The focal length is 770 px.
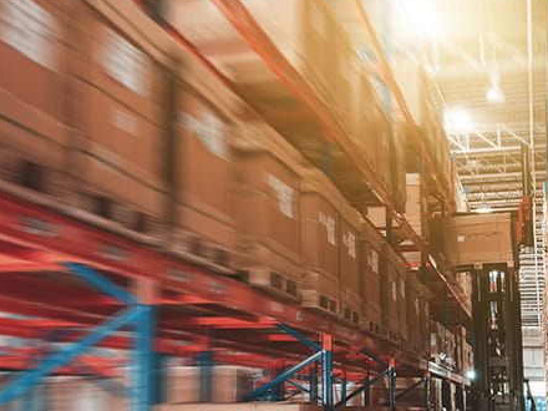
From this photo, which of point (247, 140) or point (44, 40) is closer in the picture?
point (44, 40)

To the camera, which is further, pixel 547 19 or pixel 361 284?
pixel 547 19

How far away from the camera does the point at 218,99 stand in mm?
3925

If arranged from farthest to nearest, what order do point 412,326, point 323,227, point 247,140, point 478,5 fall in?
point 478,5 > point 412,326 > point 323,227 > point 247,140

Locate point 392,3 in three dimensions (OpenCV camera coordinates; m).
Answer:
(1.65, -2.78, 10.82)

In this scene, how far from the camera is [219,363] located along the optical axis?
9298mm

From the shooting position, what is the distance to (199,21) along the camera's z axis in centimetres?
434

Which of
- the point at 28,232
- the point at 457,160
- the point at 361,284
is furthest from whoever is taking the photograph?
the point at 457,160

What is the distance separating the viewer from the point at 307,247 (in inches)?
197

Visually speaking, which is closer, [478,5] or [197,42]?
[197,42]

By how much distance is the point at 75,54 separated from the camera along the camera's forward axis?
2.69m

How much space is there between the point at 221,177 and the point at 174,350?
12.1 feet

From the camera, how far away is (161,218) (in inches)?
125

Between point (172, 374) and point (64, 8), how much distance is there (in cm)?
463

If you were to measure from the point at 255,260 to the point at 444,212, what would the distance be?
7822 millimetres

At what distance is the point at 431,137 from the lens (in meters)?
10.00

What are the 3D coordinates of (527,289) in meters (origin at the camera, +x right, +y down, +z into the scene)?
(10.15, 3.38, 30.65)

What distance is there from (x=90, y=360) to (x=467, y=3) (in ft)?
25.0

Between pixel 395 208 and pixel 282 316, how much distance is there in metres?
3.30

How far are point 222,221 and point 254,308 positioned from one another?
66 centimetres

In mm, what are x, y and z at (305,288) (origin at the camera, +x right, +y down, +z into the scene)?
(207, 539, 4976)

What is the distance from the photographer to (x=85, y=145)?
2.67 metres

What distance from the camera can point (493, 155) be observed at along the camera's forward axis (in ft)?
65.6
